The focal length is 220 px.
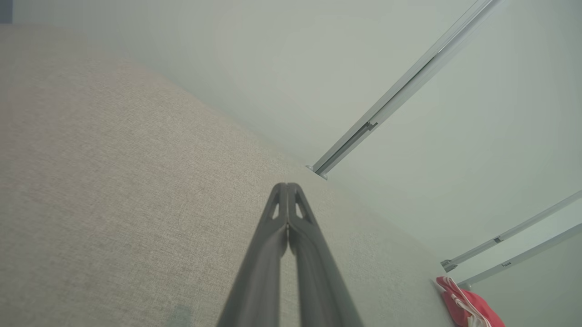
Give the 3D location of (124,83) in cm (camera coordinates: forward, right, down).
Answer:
(29.1, -22.6, -12.2)

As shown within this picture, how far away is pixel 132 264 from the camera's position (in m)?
0.160

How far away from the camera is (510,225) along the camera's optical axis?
1015mm

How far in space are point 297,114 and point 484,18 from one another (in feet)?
1.803

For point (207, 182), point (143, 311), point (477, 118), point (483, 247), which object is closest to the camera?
point (143, 311)

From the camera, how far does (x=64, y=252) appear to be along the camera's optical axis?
139 millimetres

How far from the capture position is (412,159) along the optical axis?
2.673 feet

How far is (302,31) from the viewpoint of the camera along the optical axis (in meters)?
0.568

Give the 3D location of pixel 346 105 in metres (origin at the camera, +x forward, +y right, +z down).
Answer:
(0.692, 0.172, -0.214)

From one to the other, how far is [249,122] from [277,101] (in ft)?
0.363

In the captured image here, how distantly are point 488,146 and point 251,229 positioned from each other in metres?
0.950

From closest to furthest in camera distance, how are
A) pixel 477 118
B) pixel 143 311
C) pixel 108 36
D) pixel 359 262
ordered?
pixel 143 311
pixel 359 262
pixel 108 36
pixel 477 118

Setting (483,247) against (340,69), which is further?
(483,247)

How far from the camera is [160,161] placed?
23.6 centimetres

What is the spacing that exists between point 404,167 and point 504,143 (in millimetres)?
366

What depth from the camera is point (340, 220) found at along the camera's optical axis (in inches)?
15.53

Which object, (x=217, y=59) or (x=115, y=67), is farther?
(x=217, y=59)

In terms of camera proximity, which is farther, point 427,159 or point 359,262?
point 427,159

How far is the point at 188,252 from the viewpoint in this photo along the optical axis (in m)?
0.190

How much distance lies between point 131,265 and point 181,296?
4.4 cm

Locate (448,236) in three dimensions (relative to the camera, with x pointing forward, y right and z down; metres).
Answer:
(1.065, 0.772, 0.310)

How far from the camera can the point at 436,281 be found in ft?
1.711

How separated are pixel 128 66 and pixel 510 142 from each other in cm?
114.4
